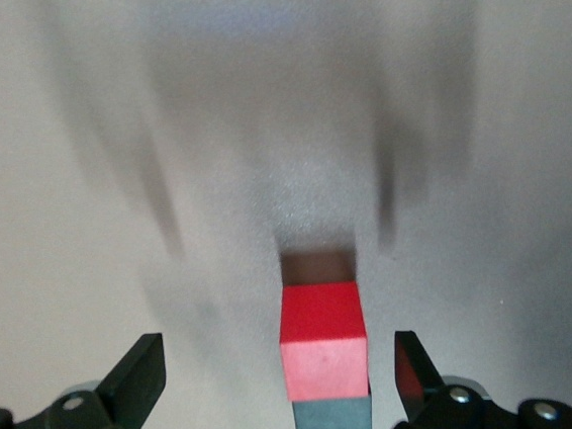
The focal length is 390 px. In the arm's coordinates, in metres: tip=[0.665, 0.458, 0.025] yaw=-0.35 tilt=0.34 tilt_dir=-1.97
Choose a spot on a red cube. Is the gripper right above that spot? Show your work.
Red cube: pixel (323, 340)
Spot straight below the gripper: (279, 338)
Gap right in the picture ≈ 0.018 m
Gap up in the picture ≈ 0.008 m
Picture right, in the arm's axes = (cos(yaw), sin(yaw)) = (cos(-0.35), sin(-0.35)) = (0.939, -0.343)
Picture up, in the arm's axes = (-sin(yaw), cos(yaw)) = (0.343, 0.939)
Move = gap right × picture right + gap up × picture up = 0.018 × (0.939, -0.343) + 0.008 × (0.343, 0.939) = (0.020, 0.001) m
Goal = tip + move = (0.665, 0.458) + (0.020, 0.001) = (0.685, 0.459) m
Length of the move = √(0.020² + 0.001²) = 0.02002 m
Lined up (within 0.02 m)? 0.02002 ≥ 0.02, so no
